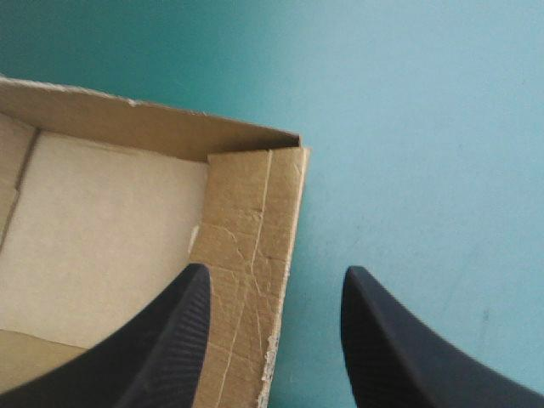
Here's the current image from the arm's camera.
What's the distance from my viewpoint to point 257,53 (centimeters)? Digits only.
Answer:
41.0
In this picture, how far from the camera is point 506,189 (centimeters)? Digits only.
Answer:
36.3
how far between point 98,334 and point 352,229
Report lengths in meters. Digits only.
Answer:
0.232
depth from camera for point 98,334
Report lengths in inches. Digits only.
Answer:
14.0
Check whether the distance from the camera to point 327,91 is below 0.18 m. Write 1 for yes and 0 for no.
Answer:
0
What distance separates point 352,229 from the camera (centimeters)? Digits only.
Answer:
36.4
